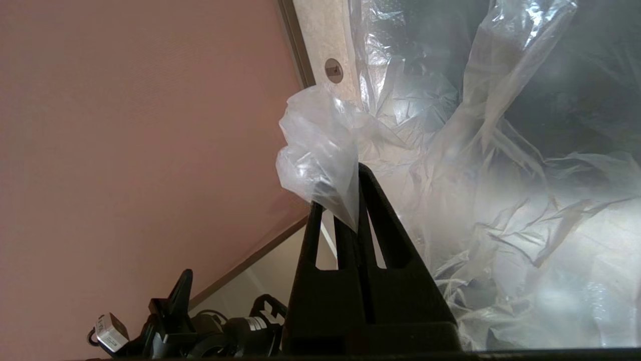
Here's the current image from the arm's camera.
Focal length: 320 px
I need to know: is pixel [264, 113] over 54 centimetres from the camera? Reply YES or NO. YES
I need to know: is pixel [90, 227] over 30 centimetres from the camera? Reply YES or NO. YES
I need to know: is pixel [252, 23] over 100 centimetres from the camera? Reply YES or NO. NO
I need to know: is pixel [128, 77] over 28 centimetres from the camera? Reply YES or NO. YES
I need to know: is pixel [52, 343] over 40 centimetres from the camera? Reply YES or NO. YES
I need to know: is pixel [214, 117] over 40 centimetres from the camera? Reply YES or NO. YES
